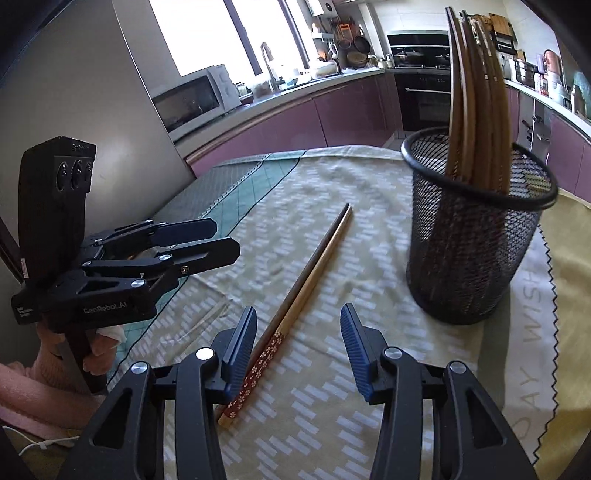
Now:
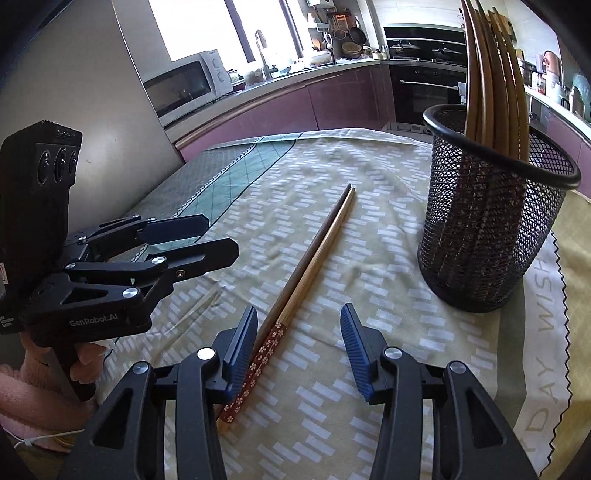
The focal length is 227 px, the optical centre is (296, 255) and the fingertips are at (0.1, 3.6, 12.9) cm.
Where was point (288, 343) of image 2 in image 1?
[285, 350]
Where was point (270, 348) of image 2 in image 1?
[270, 354]
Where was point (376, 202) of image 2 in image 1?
[371, 221]
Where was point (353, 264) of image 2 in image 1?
[347, 280]
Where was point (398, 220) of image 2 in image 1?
[390, 237]
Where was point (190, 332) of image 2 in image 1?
[201, 339]
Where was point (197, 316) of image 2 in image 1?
[207, 325]
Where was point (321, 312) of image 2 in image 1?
[315, 323]
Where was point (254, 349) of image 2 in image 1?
[255, 353]
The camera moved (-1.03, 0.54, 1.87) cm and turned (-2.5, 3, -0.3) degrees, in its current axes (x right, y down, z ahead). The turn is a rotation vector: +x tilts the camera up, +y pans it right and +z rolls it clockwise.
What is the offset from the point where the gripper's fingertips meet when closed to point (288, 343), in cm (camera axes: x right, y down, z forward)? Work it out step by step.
Match in image 1: (285, 350)
Lens distortion: small
Corrected for the turn = (285, 350) rotated by (2.5, -3, 0.3) degrees = (273, 339)
Parallax in x = 273 - 288 = -15 px
Pixels from centre = 273 - 296 = -23 px
Depth = (focal length · move right - pixels from centre · move ahead) / parallax = (227 · (-1.03) - (-23) · 1.87) / (-15) = (-233.81 - (-43.01)) / (-15) = -190.8 / (-15) = 12.7 cm
Right of the camera ≈ -0.5 cm
Down from the camera ≈ 5.2 cm
Offset = (right, down, depth) - fingertips = (-0.5, 5.2, 12.7) - (0.1, 3.6, 12.9) = (-0.6, 1.6, -0.2) cm
Between the fingers? maybe
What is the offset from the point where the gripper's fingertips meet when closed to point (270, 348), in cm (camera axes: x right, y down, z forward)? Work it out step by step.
Match in image 1: (270, 354)
Lens distortion: too large to triangulate
Depth ≈ 12.5 cm
Right of the camera ≈ -1.5 cm
Down from the camera ≈ 5.5 cm
Offset = (right, down, depth) - fingertips = (-1.5, 5.5, 12.5) - (0.1, 3.6, 12.9) = (-1.6, 1.9, -0.4) cm
Between the fingers? maybe
